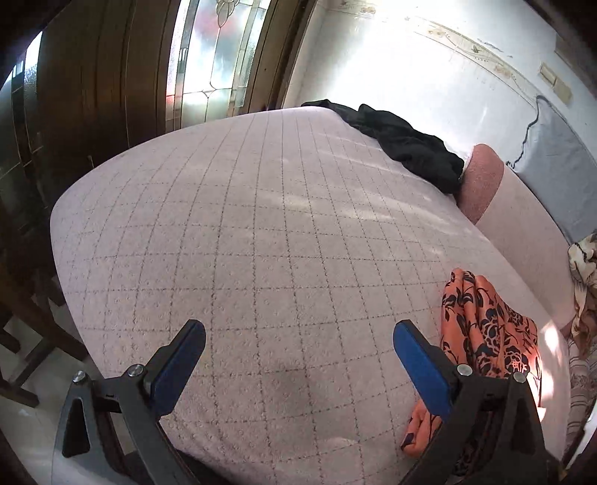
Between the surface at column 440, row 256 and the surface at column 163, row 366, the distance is 37 centimeters.
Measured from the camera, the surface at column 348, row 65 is 73 centimeters away.
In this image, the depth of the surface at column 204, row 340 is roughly 10 centimeters.
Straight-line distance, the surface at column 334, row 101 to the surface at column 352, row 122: 46 centimeters.
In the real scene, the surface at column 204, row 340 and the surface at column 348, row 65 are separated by 111 centimeters, point to point.
